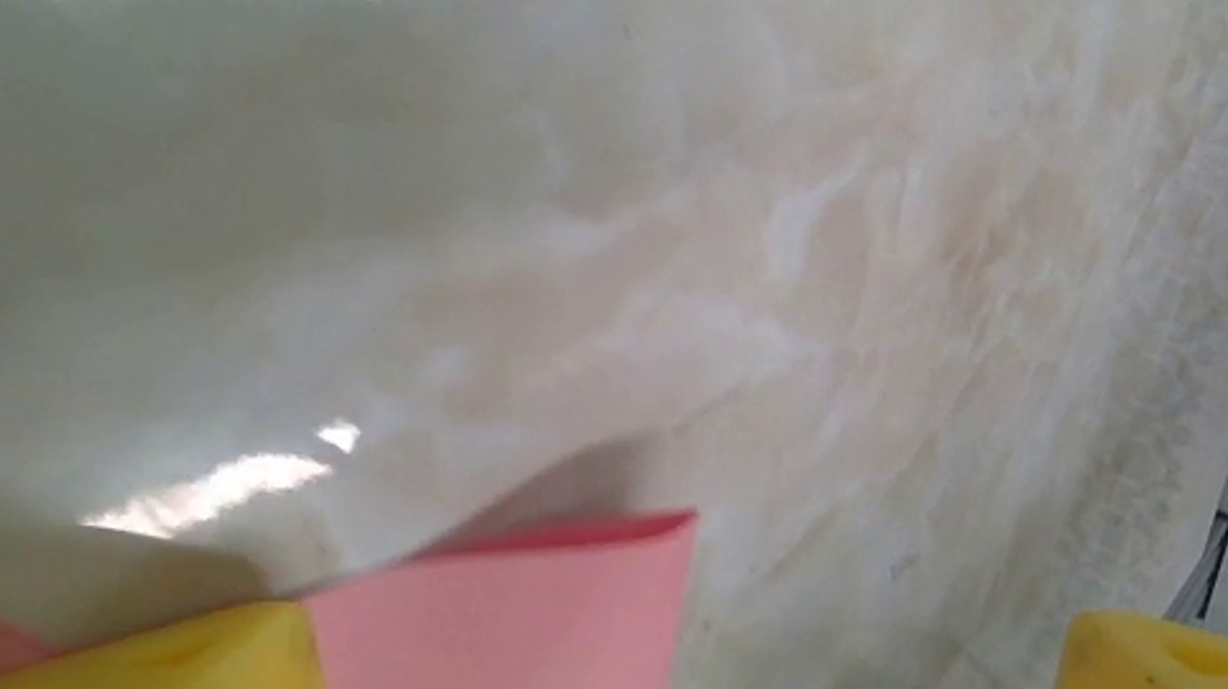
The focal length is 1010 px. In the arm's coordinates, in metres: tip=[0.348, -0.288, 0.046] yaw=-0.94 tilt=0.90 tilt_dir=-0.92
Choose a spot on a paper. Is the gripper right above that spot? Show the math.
Paper: at (496, 674)
Spot straight below the gripper: (473, 524)
Error right in the image ≈ -0.001 m
Error up in the image ≈ -0.022 m
Image right, in the arm's axes = (cos(yaw), sin(yaw)) = (cos(-0.94), sin(-0.94)) = (0.590, -0.808)
Image up, in the arm's axes = (-sin(yaw), cos(yaw)) = (0.808, 0.590)
Move = error right × image right + error up × image up = -0.001 × (0.590, -0.808) + (-0.022) × (0.808, 0.590) = (-0.018, -0.012) m
Goal = tip + move = (0.348, -0.288) + (-0.018, -0.012) = (0.330, -0.300) m
Distance to move = √((-0.018)² + (-0.012)²) = 0.022 m
Lined up (within 0.02 m)? 0.022 ≥ 0.02, so no
